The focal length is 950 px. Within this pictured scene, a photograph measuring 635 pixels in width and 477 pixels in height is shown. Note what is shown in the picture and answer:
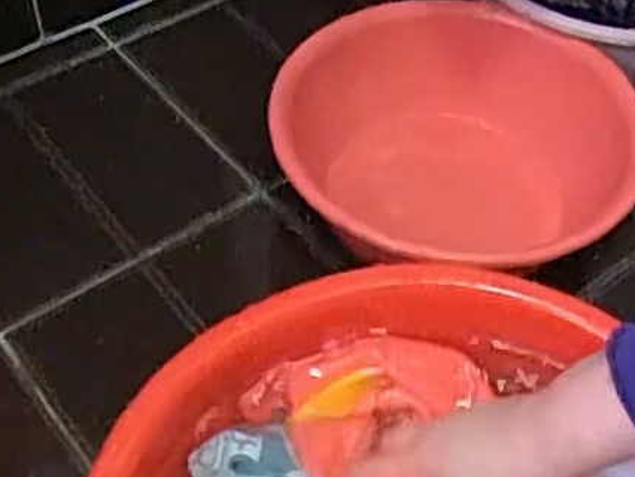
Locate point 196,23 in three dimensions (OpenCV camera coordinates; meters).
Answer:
(-0.156, -0.276, 1.222)

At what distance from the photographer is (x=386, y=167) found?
41.42 inches

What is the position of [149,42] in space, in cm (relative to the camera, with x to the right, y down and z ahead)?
(-21.2, -24.8, 120.6)

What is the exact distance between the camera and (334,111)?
3.347 feet

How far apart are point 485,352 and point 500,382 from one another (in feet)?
0.065

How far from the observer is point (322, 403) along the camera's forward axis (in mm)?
555

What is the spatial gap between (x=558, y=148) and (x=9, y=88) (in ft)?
2.159

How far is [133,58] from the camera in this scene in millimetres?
1194

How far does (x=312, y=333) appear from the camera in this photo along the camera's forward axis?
0.562 metres

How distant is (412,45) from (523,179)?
19.5cm

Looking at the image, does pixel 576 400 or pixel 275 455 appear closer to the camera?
pixel 576 400

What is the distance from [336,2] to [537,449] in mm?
993

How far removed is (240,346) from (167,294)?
1.406 feet

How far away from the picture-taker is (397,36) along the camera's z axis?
1.023m

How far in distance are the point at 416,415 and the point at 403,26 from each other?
578 millimetres

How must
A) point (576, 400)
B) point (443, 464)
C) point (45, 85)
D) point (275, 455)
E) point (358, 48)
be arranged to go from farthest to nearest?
1. point (45, 85)
2. point (358, 48)
3. point (275, 455)
4. point (443, 464)
5. point (576, 400)

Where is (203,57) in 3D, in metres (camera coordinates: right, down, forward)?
(-0.148, -0.234, 1.234)

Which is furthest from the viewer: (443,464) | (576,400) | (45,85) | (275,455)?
(45,85)

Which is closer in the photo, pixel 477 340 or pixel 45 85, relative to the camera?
pixel 477 340

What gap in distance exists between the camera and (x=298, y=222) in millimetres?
990

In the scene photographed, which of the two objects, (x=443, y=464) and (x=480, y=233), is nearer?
(x=443, y=464)

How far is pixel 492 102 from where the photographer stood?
1.053 metres

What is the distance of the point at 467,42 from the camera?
1.027 meters
